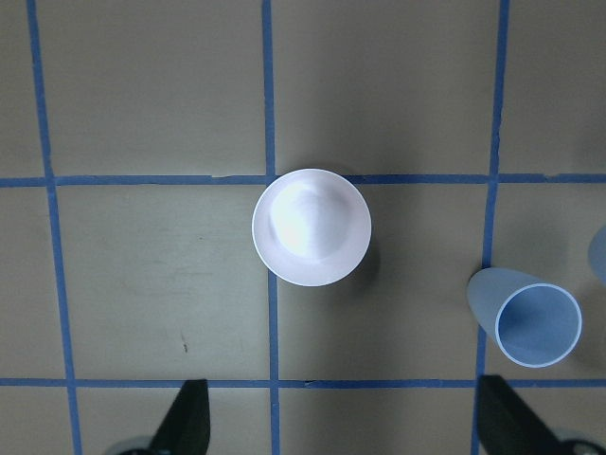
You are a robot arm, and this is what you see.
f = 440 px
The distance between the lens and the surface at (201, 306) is 49.9 centimeters.
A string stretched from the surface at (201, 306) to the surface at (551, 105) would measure 43.6 centimeters.
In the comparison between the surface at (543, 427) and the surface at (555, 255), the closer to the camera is the surface at (543, 427).
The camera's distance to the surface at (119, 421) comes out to 52.3 centimeters.
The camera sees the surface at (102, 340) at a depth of 50.6 centimeters.
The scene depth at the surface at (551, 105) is 46.0 centimeters.
